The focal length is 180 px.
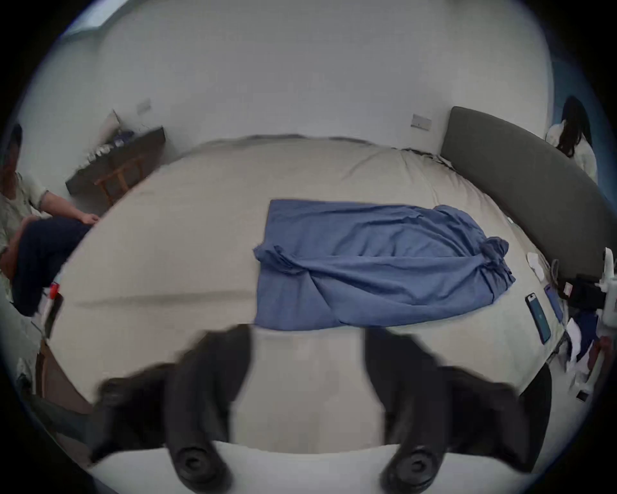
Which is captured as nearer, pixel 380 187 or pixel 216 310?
pixel 216 310

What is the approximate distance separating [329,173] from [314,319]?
0.537 m

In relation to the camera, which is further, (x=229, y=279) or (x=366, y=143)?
(x=366, y=143)

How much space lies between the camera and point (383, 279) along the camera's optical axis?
0.284m

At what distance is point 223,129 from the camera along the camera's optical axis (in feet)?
3.458

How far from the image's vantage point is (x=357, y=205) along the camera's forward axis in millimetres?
460

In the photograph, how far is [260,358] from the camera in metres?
0.199

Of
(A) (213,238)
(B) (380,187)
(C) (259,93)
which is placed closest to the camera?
(A) (213,238)

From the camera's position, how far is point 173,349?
0.615ft

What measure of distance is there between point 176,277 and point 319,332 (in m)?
0.267

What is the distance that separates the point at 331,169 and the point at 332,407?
2.299 feet

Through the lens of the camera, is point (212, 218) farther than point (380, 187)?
No

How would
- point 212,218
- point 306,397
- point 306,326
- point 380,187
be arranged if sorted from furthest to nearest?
point 380,187 → point 212,218 → point 306,326 → point 306,397

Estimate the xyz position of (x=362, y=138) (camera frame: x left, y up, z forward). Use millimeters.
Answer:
(-396, 798, 1146)

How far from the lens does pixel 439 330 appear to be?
8.78 inches

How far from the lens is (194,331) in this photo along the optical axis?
0.212 m

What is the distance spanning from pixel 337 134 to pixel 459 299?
4.134ft

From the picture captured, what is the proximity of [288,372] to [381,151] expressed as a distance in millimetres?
1194

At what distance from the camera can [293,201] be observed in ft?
1.516

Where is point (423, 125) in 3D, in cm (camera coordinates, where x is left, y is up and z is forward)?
(-88.1, 94.3, 101.3)

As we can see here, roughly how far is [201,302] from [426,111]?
1681mm

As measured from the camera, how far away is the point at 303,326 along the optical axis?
0.230 meters

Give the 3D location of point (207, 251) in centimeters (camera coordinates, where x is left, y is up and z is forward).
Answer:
(20.1, -0.8, 32.6)
